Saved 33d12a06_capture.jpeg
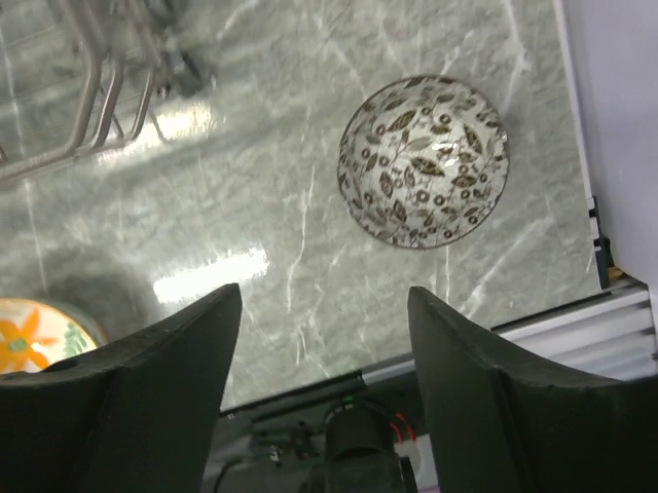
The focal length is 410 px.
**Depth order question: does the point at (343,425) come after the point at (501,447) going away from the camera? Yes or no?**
Yes

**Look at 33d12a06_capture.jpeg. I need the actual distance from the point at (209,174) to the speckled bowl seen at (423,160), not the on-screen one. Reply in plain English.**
It comes to 173 millimetres.

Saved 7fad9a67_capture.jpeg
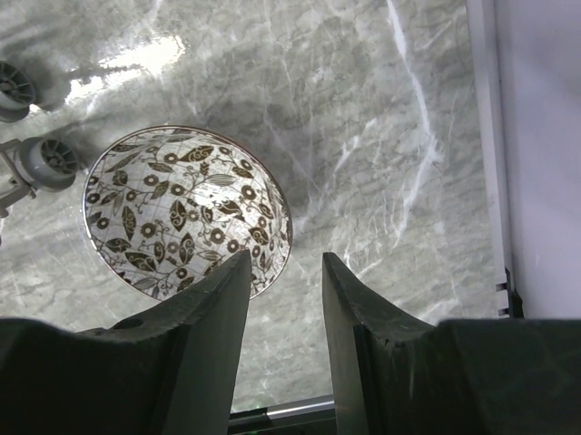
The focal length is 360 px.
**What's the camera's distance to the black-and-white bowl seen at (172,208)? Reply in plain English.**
About 244 millimetres.

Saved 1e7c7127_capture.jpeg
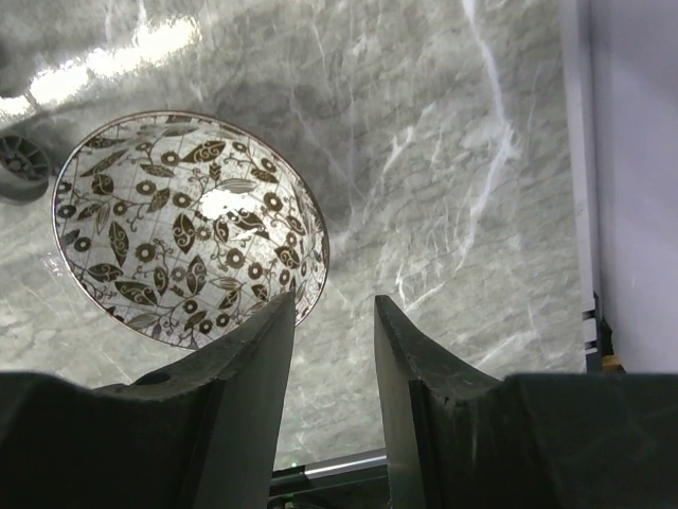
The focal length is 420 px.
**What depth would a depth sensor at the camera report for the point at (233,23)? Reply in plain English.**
Approximately 187 millimetres.

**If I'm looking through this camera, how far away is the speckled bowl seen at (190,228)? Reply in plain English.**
Looks like 225 millimetres.

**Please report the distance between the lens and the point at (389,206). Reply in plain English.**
Maybe 231 millimetres.

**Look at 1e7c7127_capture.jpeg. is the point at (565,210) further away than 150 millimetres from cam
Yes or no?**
Yes

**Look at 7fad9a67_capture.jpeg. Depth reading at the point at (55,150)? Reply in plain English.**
It's 227 millimetres away.

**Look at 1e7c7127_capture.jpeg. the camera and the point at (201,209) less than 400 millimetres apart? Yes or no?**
Yes

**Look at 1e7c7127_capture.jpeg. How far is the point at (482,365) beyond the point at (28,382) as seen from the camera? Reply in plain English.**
I'd say 258 millimetres.

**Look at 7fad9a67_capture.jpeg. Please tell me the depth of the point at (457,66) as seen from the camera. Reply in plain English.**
Maybe 211 millimetres.

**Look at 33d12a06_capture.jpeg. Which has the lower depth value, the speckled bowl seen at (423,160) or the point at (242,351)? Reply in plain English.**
The speckled bowl seen at (423,160) sits closer.

